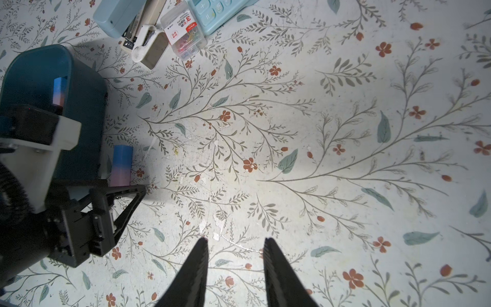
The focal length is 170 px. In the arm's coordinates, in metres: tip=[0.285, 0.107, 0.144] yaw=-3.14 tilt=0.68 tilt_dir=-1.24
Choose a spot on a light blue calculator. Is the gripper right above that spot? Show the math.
Light blue calculator: at (213, 12)
Where the gripper would land: (264, 211)
Gap right in the image ~ -0.067 m
Gap up in the image ~ 0.267 m
Image right, in the arm's axes = (cos(yaw), sin(yaw)) = (cos(-3.14), sin(-3.14)) = (-1.000, -0.002)
Image up, in the arm's axes = (-sin(yaw), cos(yaw)) = (0.002, -1.000)
Move = gap right * image right + gap up * image up = -0.067 * (-1.000, -0.002) + 0.267 * (0.002, -1.000) = (0.068, -0.267) m
Goal = tip + move = (0.285, 0.107) + (0.068, -0.267) = (0.353, -0.160) m
Distance to move = sqrt(0.068**2 + (-0.267)**2) = 0.276 m
Lined up (within 0.02 m)? 0.276 >= 0.02, so no
